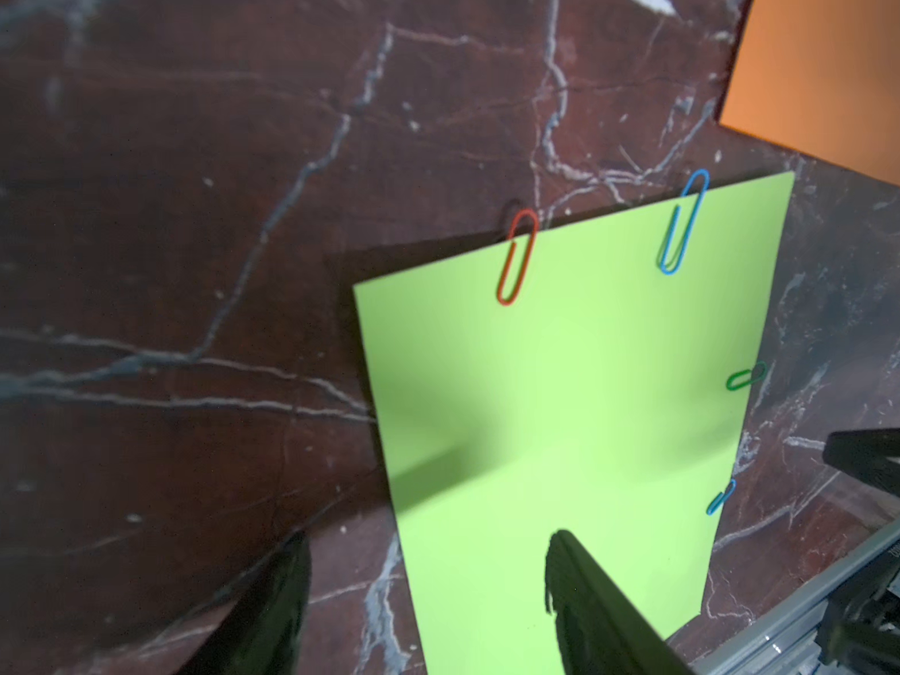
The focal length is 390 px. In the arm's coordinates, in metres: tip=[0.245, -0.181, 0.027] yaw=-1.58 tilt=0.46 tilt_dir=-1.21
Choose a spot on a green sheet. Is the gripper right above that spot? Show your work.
Green sheet: at (559, 412)
Spot straight below the gripper: (411, 510)
Error right in the picture ≈ 0.049 m
Error up in the picture ≈ 0.017 m
Picture right, in the arm's axes = (cos(yaw), sin(yaw)) = (cos(-1.58), sin(-1.58)) = (-0.009, -1.000)
Picture up, in the arm's axes = (-sin(yaw), cos(yaw)) = (1.000, -0.009)
Move = error right · picture right + error up · picture up = 0.049 · (-0.009, -1.000) + 0.017 · (1.000, -0.009) = (0.017, -0.049) m
Target = tip + move = (0.245, -0.181) + (0.017, -0.049) = (0.262, -0.230) m
Distance to move = √(0.017² + (-0.049)²) = 0.052 m
Lined up (within 0.02 m)? 0.052 ≥ 0.02, so no
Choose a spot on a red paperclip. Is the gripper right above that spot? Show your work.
Red paperclip: at (525, 212)
Spot straight below the gripper: (411, 510)
Error right in the picture ≈ 0.030 m
Error up in the picture ≈ 0.073 m
Picture right, in the arm's axes = (cos(yaw), sin(yaw)) = (cos(-1.58), sin(-1.58)) = (-0.009, -1.000)
Picture up, in the arm's axes = (-sin(yaw), cos(yaw)) = (1.000, -0.009)
Move = error right · picture right + error up · picture up = 0.030 · (-0.009, -1.000) + 0.073 · (1.000, -0.009) = (0.073, -0.031) m
Target = tip + move = (0.245, -0.181) + (0.073, -0.031) = (0.318, -0.212) m
Distance to move = √(0.073² + (-0.031)²) = 0.079 m
Lined up (within 0.02 m)? 0.079 ≥ 0.02, so no
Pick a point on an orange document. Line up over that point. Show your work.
Orange document: at (854, 59)
Spot straight below the gripper: (411, 510)
Error right in the picture ≈ 0.155 m
Error up in the picture ≈ 0.117 m
Picture right, in the arm's axes = (cos(yaw), sin(yaw)) = (cos(-1.58), sin(-1.58)) = (-0.009, -1.000)
Picture up, in the arm's axes = (-sin(yaw), cos(yaw)) = (1.000, -0.009)
Move = error right · picture right + error up · picture up = 0.155 · (-0.009, -1.000) + 0.117 · (1.000, -0.009) = (0.116, -0.156) m
Target = tip + move = (0.245, -0.181) + (0.116, -0.156) = (0.361, -0.337) m
Distance to move = √(0.116² + (-0.156)²) = 0.194 m
Lined up before the move (within 0.02 m)? 0.194 ≥ 0.02, so no
